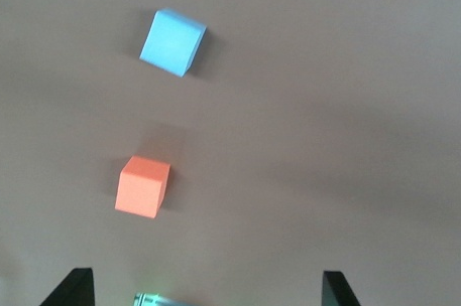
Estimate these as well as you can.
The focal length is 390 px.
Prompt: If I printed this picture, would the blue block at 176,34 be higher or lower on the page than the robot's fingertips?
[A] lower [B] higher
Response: [B]

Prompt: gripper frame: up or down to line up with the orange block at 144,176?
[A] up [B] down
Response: [B]

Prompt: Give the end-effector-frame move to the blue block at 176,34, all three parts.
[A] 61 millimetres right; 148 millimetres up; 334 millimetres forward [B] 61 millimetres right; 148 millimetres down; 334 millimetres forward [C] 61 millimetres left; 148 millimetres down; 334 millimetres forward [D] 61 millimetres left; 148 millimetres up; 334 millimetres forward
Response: [D]

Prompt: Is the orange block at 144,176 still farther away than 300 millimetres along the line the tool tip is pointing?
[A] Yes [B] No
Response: [A]

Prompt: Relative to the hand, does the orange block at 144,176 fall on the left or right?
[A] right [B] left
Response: [B]

